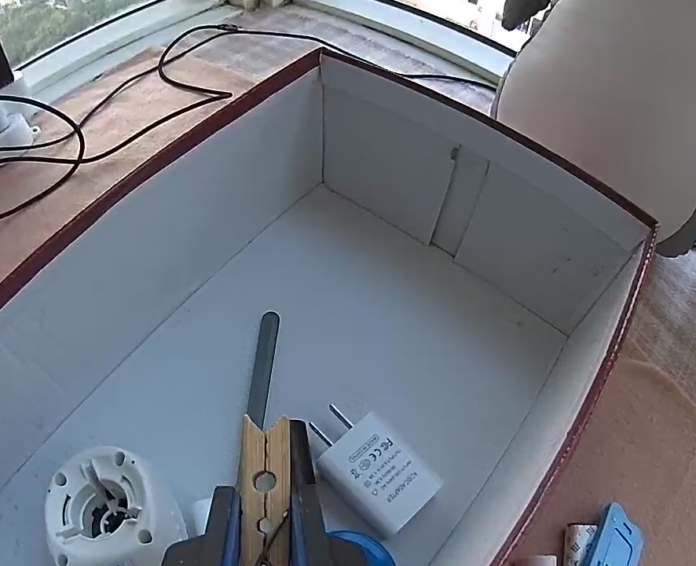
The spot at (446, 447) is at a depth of 0.224 meters.
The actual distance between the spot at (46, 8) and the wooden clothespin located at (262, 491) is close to 0.518 meters.
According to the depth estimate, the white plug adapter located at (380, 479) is 0.190 meters from the camera.
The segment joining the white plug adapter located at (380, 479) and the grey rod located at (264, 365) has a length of 0.084 meters.
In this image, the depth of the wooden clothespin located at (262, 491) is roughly 0.115 meters.
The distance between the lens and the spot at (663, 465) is 0.227 meters.
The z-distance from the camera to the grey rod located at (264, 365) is 0.238 meters.
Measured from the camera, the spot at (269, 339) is 0.247 meters away.
